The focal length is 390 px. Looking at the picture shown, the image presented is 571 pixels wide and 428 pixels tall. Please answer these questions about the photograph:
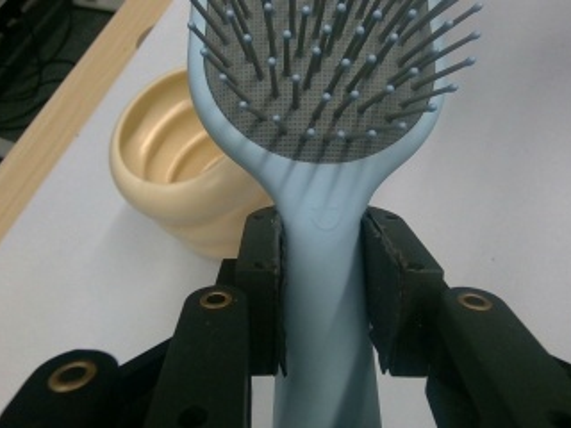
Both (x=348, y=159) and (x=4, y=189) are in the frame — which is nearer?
(x=348, y=159)

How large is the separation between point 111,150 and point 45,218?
0.169 m

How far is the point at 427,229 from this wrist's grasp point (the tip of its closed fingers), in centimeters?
16.7

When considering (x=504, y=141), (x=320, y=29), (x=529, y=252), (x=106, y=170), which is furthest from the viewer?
(x=106, y=170)

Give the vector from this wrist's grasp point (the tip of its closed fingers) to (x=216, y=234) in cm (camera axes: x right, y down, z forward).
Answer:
(-5.1, 0.6, 11.5)

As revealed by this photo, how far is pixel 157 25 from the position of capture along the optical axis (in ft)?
1.349

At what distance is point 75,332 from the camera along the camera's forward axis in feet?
0.926

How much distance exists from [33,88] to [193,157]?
1592 millimetres

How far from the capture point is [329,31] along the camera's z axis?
8.1 cm

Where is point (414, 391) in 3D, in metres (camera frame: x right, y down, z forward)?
(0.074, 0.101, 0.220)

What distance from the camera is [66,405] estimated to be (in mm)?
50

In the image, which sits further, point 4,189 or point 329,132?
point 4,189

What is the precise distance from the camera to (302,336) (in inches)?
3.28

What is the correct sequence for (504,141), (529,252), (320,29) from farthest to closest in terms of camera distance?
(504,141) → (529,252) → (320,29)

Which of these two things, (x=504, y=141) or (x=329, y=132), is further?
(x=504, y=141)

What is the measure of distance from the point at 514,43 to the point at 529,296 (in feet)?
0.653

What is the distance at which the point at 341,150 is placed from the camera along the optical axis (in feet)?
0.288

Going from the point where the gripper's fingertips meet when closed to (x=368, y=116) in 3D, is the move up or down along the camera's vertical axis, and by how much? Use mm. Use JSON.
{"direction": "up", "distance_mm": 28}

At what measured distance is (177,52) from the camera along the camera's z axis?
385 millimetres

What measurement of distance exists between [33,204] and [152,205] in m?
0.213

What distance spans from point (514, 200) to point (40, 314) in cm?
35.2

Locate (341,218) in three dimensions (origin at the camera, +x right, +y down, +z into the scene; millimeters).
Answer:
(13, 1, 90)

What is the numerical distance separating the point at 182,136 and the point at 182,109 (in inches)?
0.78

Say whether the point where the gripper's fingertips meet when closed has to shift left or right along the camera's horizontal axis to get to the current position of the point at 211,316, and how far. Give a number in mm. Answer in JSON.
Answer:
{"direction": "left", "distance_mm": 23}

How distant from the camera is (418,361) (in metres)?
0.070

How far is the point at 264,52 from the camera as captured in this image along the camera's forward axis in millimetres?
82

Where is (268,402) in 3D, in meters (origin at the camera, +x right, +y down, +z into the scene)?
(-0.010, 0.116, 0.238)
